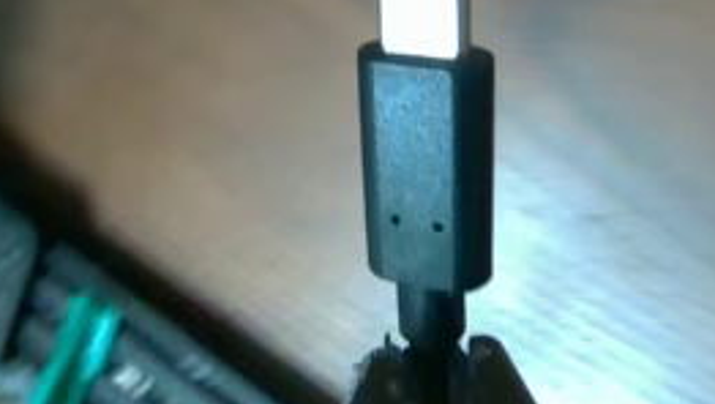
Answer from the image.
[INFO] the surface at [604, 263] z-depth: 279 mm
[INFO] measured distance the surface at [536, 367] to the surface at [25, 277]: 206 mm
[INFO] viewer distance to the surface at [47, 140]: 389 mm
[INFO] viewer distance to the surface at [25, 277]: 369 mm
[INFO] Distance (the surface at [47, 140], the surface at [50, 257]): 53 mm
